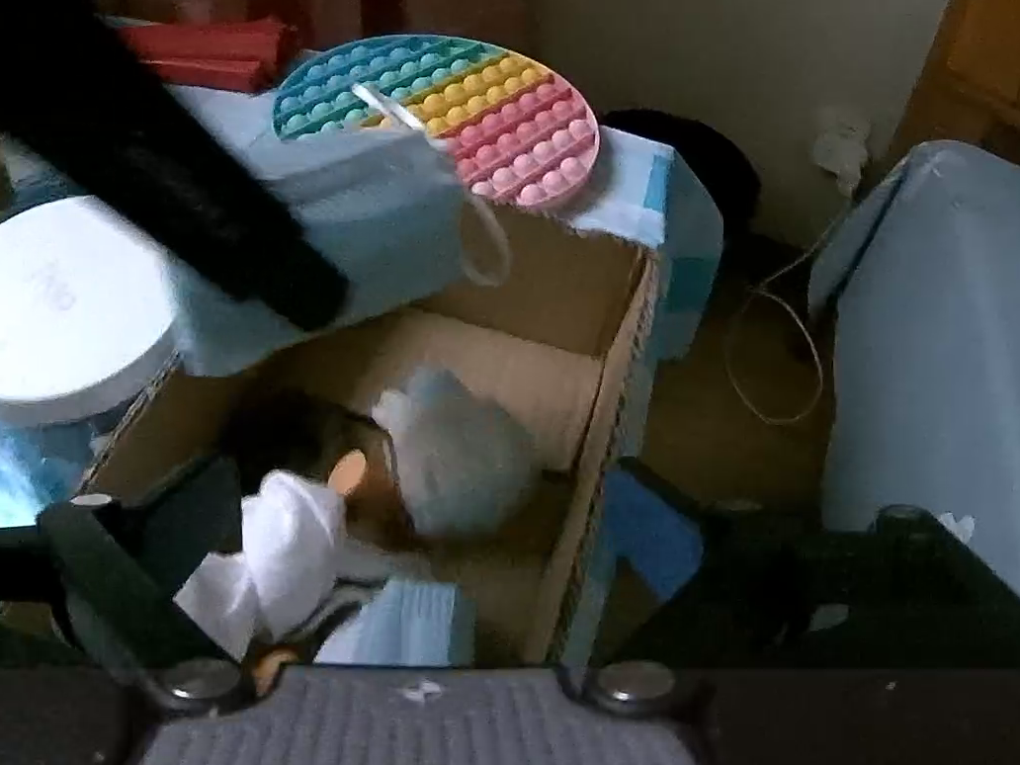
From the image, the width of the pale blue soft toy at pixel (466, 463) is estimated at 1.6 inches.
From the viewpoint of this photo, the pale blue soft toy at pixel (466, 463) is 8.6 inches away.
